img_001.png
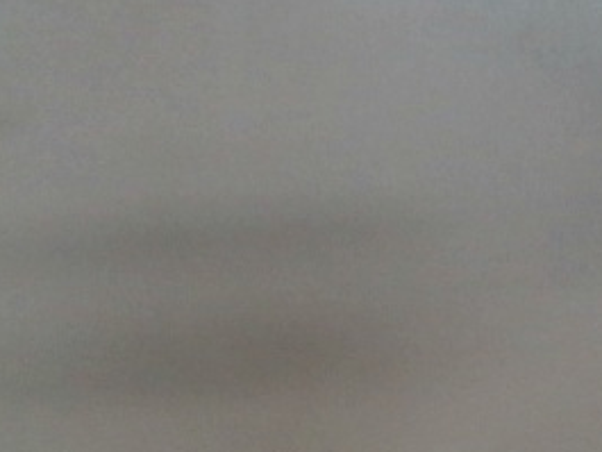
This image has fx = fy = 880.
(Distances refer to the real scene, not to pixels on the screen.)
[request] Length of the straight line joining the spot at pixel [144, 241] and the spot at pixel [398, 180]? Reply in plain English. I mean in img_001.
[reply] Best guess: 0.201 meters.
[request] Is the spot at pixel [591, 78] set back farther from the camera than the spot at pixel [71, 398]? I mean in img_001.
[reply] No.
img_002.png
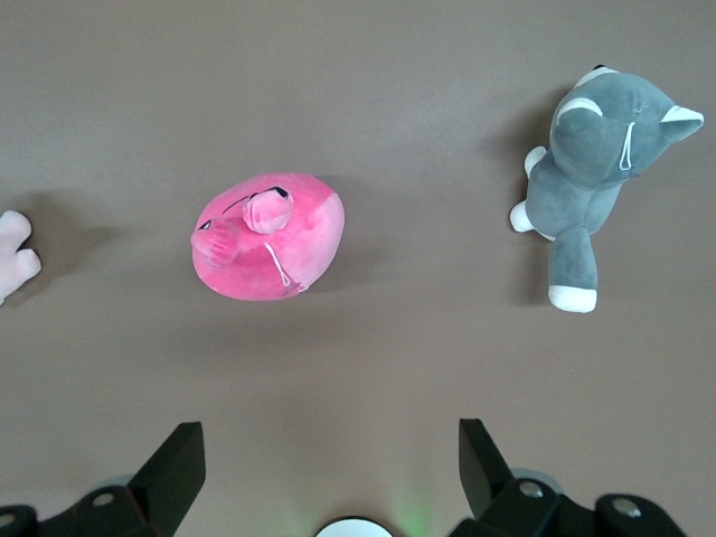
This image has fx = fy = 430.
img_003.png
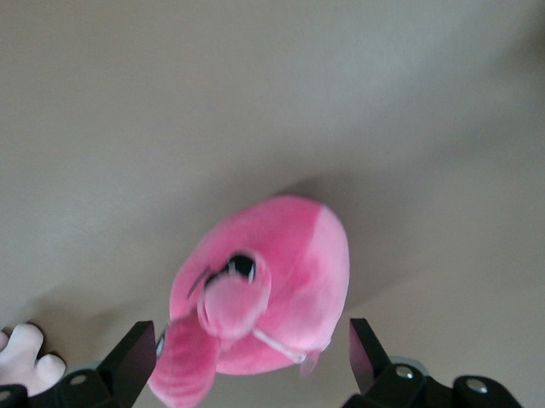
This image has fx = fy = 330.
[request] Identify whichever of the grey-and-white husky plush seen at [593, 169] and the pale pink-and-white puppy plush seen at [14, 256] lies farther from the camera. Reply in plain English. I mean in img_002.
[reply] That would be the pale pink-and-white puppy plush.
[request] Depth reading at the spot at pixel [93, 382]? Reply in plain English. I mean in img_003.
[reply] Looks like 0.103 meters.
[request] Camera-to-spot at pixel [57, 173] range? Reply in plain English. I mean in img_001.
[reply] That's 0.687 meters.
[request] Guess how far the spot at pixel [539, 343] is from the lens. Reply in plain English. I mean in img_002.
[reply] Depth: 0.624 meters.
